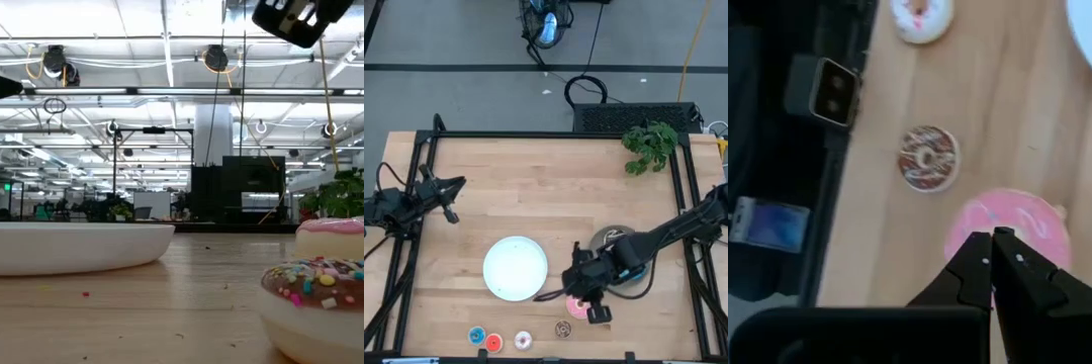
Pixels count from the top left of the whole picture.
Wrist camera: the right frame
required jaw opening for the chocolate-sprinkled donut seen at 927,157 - 0.046 m
